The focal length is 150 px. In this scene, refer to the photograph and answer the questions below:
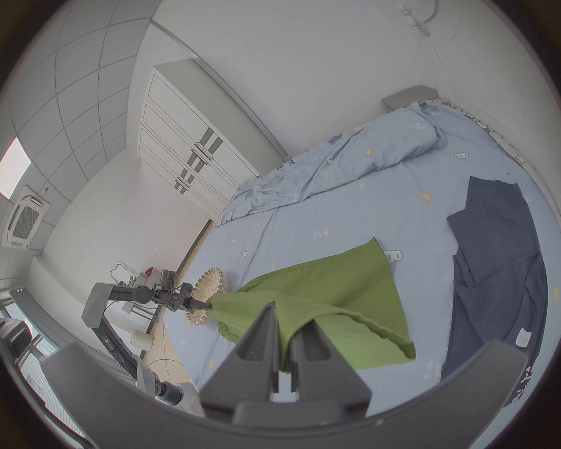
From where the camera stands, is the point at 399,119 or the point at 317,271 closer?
the point at 317,271

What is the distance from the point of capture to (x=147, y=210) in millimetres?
2615

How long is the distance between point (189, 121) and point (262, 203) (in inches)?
44.51

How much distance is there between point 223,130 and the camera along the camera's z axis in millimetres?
1169

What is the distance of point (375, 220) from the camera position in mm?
382

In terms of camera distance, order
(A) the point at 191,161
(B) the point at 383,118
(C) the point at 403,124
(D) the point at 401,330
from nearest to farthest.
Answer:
(D) the point at 401,330
(C) the point at 403,124
(B) the point at 383,118
(A) the point at 191,161

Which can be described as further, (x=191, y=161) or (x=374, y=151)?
(x=191, y=161)

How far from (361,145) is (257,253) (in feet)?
2.089

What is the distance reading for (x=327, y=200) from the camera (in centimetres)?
57.6

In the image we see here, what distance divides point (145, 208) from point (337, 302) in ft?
12.565

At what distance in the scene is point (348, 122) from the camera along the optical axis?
1176 millimetres

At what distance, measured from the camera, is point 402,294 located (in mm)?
233

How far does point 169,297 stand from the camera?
396 mm

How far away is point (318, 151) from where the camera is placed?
0.763 meters

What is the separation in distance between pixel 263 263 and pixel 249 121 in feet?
5.141

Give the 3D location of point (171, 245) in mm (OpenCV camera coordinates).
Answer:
(-2442, 466, 2970)

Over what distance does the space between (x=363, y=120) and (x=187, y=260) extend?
4.130m

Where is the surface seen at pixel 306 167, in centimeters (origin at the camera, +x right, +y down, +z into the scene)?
(14.1, -30.1, 75.1)

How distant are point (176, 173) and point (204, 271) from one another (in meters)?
1.668

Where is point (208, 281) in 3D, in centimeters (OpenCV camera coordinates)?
(-36.1, 28.4, 69.6)

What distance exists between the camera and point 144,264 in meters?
2.469

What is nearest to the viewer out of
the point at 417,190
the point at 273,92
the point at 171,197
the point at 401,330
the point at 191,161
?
the point at 401,330

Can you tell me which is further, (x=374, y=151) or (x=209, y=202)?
(x=209, y=202)
